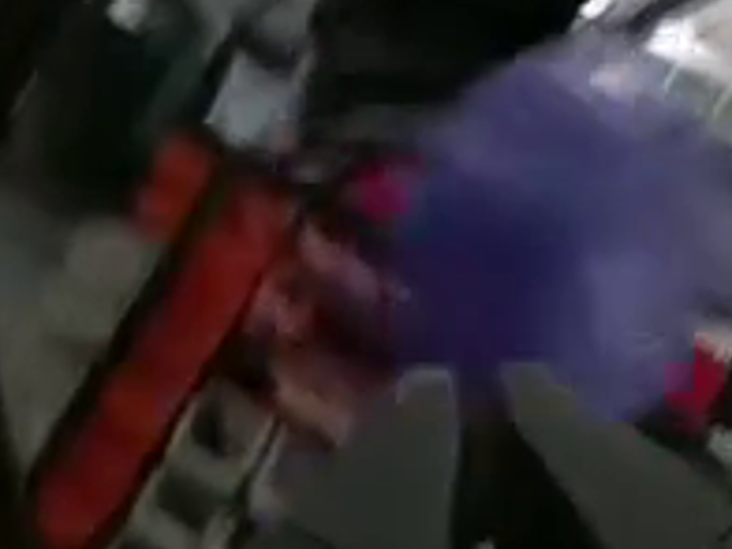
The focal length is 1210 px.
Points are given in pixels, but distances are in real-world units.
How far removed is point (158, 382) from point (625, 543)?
269.3 centimetres

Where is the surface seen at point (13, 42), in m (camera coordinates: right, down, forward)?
(-0.198, -0.130, 0.659)

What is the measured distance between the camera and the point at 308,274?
262.7cm

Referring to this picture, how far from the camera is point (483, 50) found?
0.44 m

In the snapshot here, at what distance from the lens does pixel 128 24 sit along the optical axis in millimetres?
4337

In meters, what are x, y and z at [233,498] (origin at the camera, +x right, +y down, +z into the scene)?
(-0.269, 0.448, 2.434)

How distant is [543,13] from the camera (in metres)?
0.46

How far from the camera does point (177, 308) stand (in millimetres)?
2747

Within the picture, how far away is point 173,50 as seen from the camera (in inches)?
169.26

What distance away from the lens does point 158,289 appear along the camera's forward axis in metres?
2.78

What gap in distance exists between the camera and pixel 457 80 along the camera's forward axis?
1.400 ft

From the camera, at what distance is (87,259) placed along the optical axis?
115.60 inches

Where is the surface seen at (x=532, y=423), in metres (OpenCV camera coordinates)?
(0.012, 0.011, 0.090)
